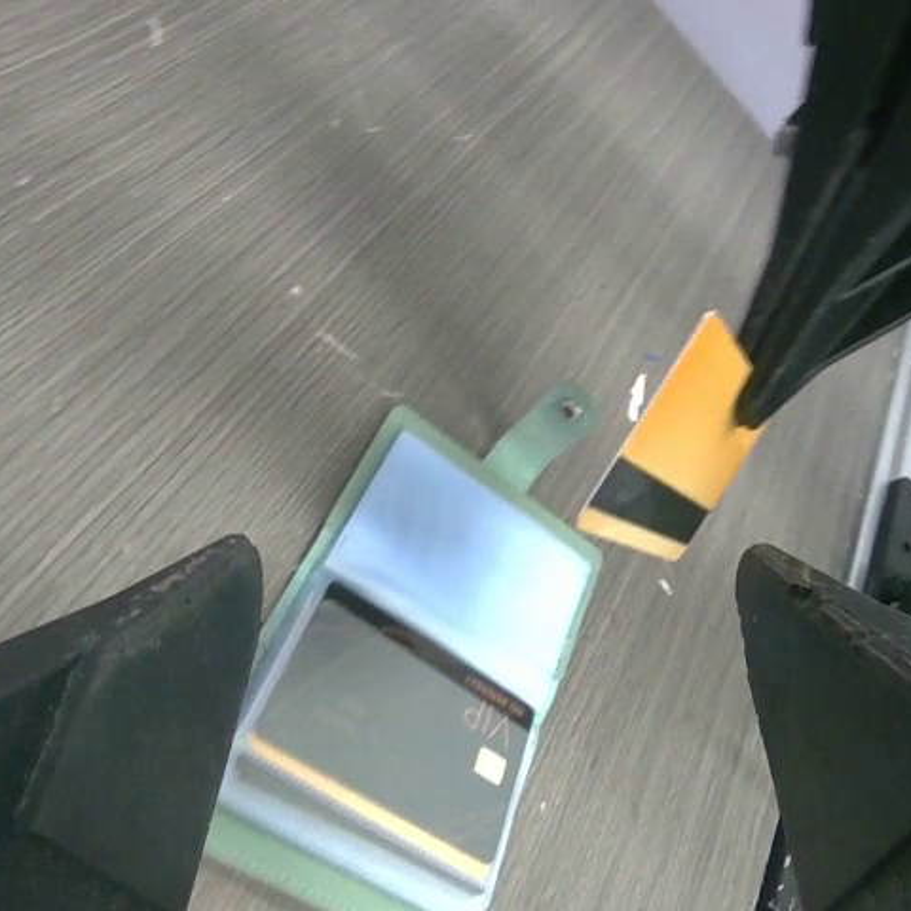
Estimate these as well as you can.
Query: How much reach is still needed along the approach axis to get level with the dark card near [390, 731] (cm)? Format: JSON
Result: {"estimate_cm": 1.3}
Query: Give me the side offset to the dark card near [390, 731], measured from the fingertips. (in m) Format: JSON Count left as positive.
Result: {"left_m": 0.034}
